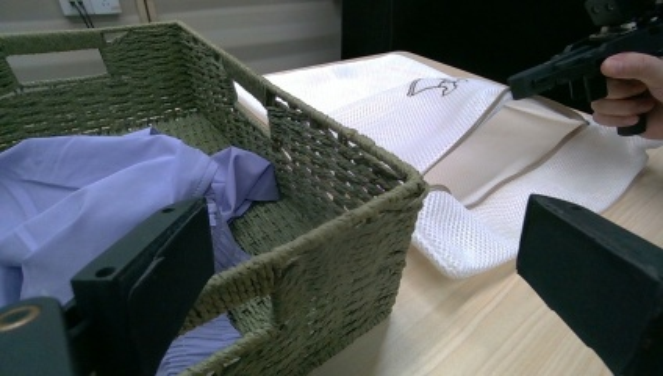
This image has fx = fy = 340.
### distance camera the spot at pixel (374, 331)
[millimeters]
228mm.

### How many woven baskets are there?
There is one woven basket.

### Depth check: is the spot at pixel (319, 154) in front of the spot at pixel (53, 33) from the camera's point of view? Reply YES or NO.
YES.

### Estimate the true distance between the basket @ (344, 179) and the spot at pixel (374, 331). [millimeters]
105mm.

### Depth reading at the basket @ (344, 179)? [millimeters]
216mm.

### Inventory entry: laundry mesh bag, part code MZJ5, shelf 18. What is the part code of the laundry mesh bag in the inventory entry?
MZJ5

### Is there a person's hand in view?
Yes, part of a hand is visible at the right side.

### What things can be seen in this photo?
There is a woven container with purple fabric in it, a white mesh item on a wooden table, black gripper parts, a hand and a wall socket.

